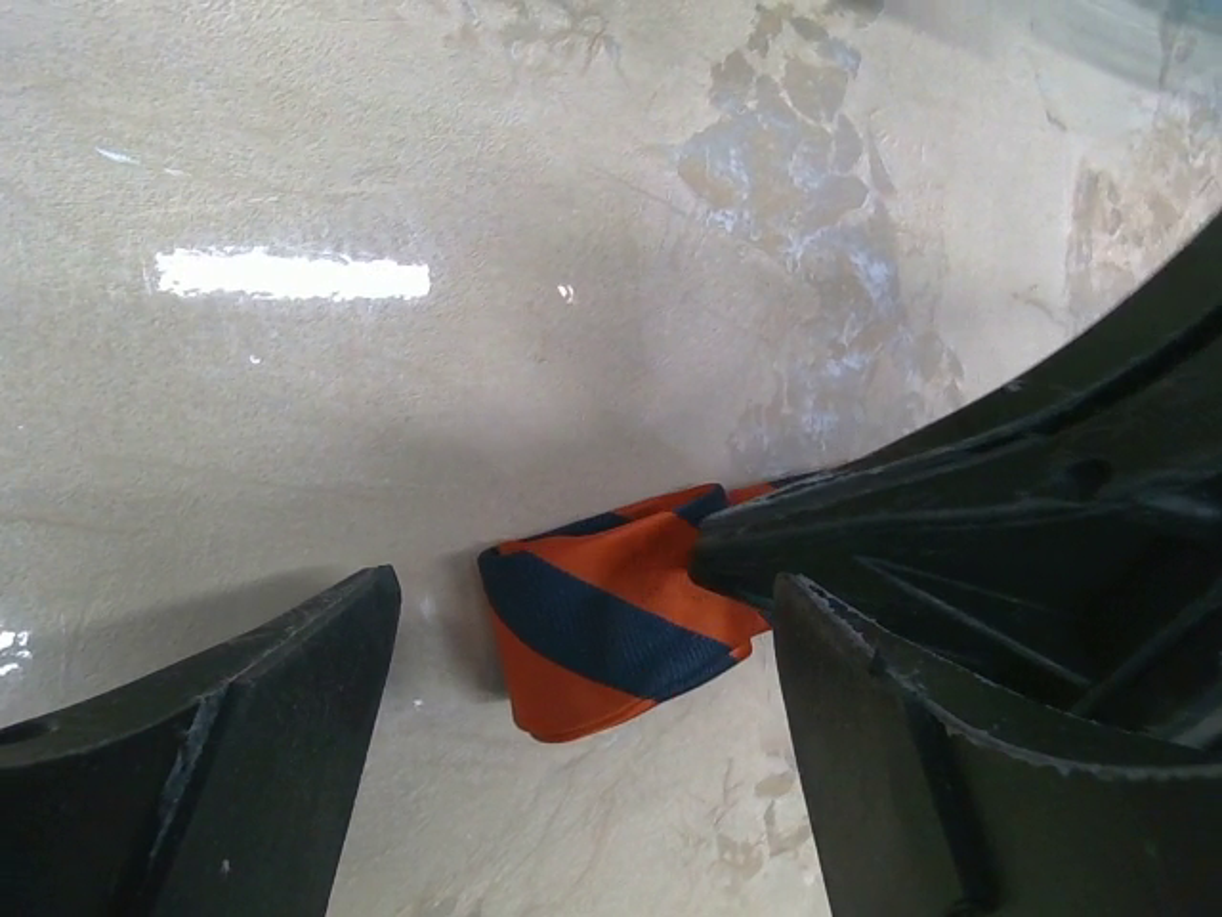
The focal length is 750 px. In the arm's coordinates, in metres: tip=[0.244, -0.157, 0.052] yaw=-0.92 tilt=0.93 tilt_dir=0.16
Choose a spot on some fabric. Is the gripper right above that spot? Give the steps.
Fabric: at (604, 625)
Going straight down, the gripper lands at: (528, 567)
Error right in the picture ≈ 0.014 m
Error up in the picture ≈ -0.013 m
Picture right, in the arm's axes = (cos(yaw), sin(yaw)) = (cos(-0.92), sin(-0.92)) = (0.606, -0.796)
Picture up, in the arm's axes = (-sin(yaw), cos(yaw)) = (0.796, 0.606)
Move = error right × picture right + error up × picture up = 0.014 × (0.606, -0.796) + (-0.013) × (0.796, 0.606) = (-0.002, -0.019) m
Target = tip + move = (0.244, -0.157) + (-0.002, -0.019) = (0.242, -0.176) m
Length of the move = √((-0.002)² + (-0.019)²) = 0.019 m
Lined up (within 0.02 m)? 0.019 < 0.02, so yes
